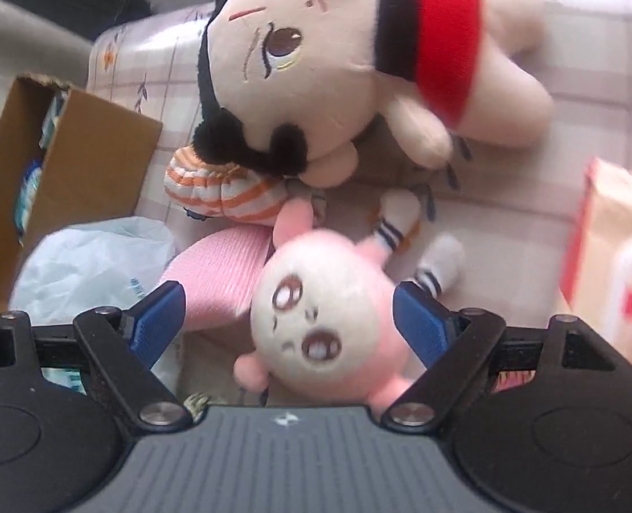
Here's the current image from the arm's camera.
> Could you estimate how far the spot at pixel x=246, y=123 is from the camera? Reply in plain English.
The spot at pixel x=246, y=123 appears at a camera distance of 24.3 cm.
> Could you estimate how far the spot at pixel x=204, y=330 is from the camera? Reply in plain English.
The spot at pixel x=204, y=330 appears at a camera distance of 35.9 cm.
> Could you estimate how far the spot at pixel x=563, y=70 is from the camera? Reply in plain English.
The spot at pixel x=563, y=70 appears at a camera distance of 22.6 cm.
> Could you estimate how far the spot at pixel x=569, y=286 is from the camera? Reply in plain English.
The spot at pixel x=569, y=286 appears at a camera distance of 18.4 cm.
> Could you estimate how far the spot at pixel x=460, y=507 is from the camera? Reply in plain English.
The spot at pixel x=460, y=507 appears at a camera distance of 4.4 cm.
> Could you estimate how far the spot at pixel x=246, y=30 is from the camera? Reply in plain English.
The spot at pixel x=246, y=30 appears at a camera distance of 22.3 cm.
